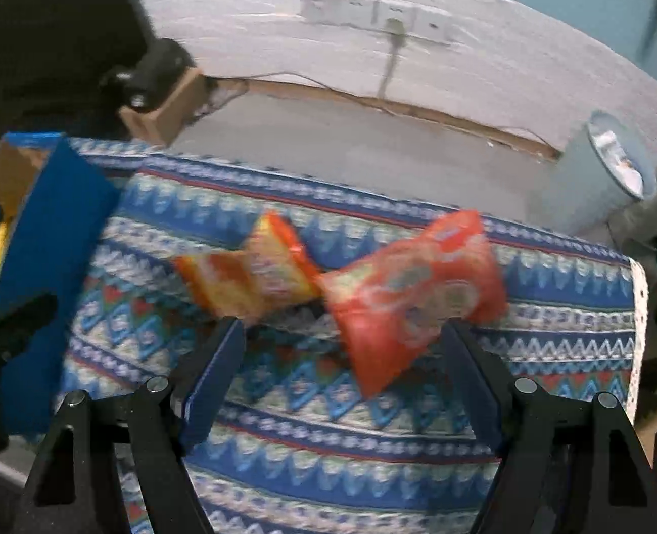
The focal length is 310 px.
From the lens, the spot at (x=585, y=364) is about 22.0 centimeters away.
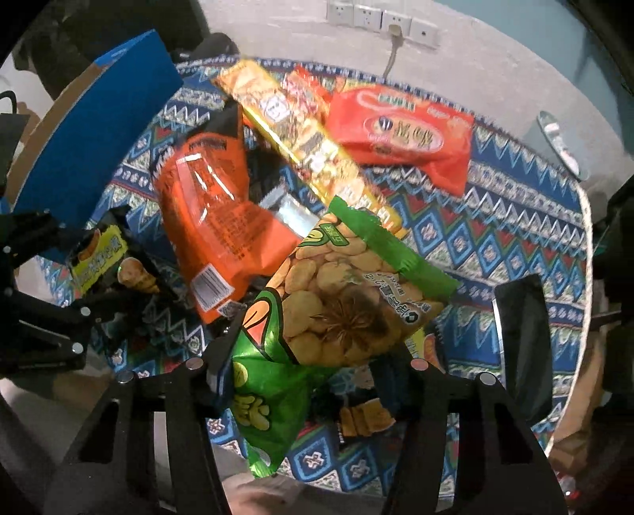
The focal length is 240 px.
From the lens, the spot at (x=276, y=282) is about 8.9 centimeters away.
